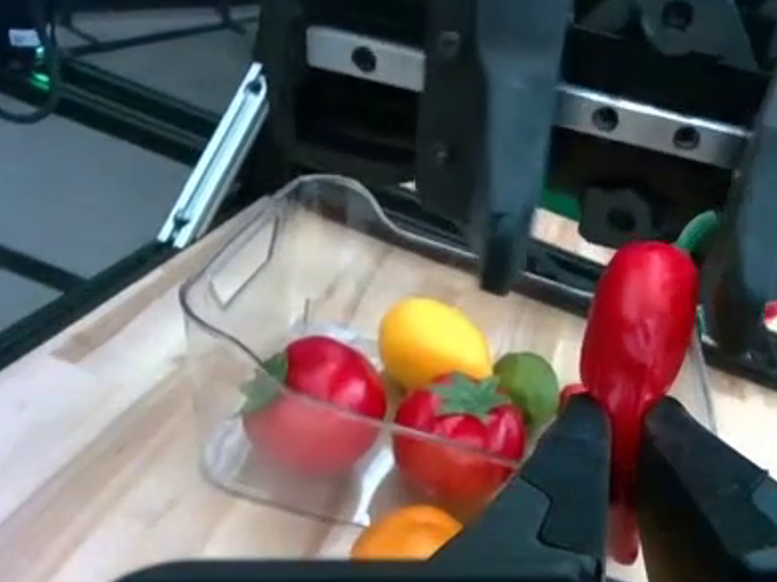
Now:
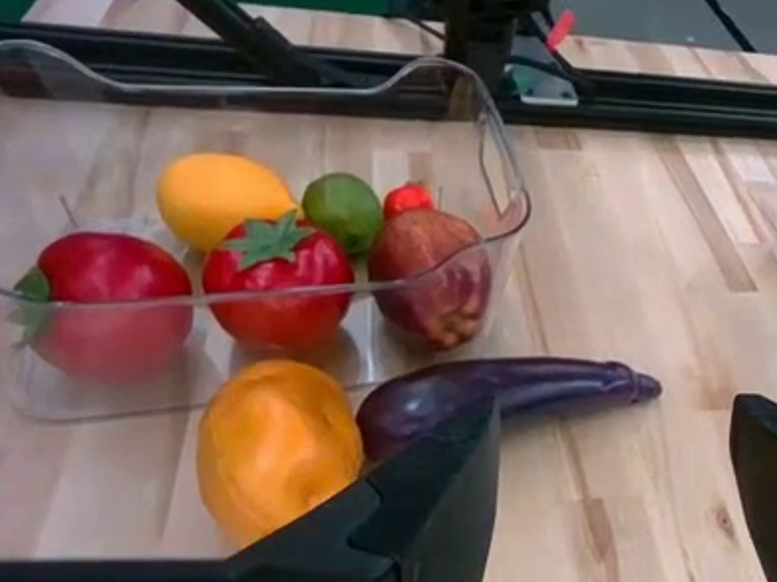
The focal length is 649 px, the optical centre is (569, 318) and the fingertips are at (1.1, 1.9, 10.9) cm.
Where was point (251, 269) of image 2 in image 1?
[446, 416]
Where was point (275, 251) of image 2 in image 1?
[472, 408]
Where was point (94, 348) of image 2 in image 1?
[288, 437]
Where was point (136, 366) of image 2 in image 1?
[313, 466]
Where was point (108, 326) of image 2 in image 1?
[309, 423]
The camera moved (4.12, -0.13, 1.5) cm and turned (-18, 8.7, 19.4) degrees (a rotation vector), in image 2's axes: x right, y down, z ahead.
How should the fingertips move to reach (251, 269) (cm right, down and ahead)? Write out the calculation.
In image 1: (446, 416)
Lens distortion: small
With the camera's turn undone = (446, 416) rotated by (18, -8.7, -19.4) degrees = (349, 268)
Parallax in x = 349 − 251 = 98 px
Pixels from centre = 349 − 569 = -220 px
Depth = (focal length × move right − pixels from centre × move ahead) ÷ parallax = (649 × 4.12 − (-220) × 1.5) ÷ 98 = (2673.88 − (-330)) ÷ 98 = 3003.88 ÷ 98 = 30.7 cm
Right of the camera = (x − centre x) × depth ÷ focal length = (251 − 569) × 30.7 ÷ 649 = -15.0 cm
Down from the camera = (y − centre y) × depth ÷ focal length = (269 − 318) × 30.7 ÷ 649 = -2.3 cm
Offset = (right, down, depth) − fingertips = (-15.0, -2.3, 30.7) − (1.1, 1.9, 10.9) = (-16.1, -4.2, 19.8) cm
Would closing now pinch that exact spot? no
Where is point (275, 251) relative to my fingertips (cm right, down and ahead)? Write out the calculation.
In image 1: (472, 408)
Lens distortion: small
With the camera's turn undone = (472, 408) rotated by (18, -8.7, -19.4) degrees = (372, 251)
Parallax in x = 372 − 275 = 97 px
Pixels from centre = 372 − 569 = -197 px
Depth = (focal length × move right − pixels from centre × move ahead) ÷ parallax = (649 × 4.12 − (-197) × 1.5) ÷ 97 = (2673.88 − (-295.5)) ÷ 97 = 2969.38 ÷ 97 = 30.6 cm
Right of the camera = (x − centre x) × depth ÷ focal length = (275 − 569) × 30.6 ÷ 649 = -13.9 cm
Down from the camera = (y − centre y) × depth ÷ focal length = (251 − 318) × 30.6 ÷ 649 = -3.2 cm
Offset = (right, down, depth) − fingertips = (-13.9, -3.2, 30.6) − (1.1, 1.9, 10.9) = (-15.0, -5.1, 19.7) cm
Would closing now pinch that exact spot? no
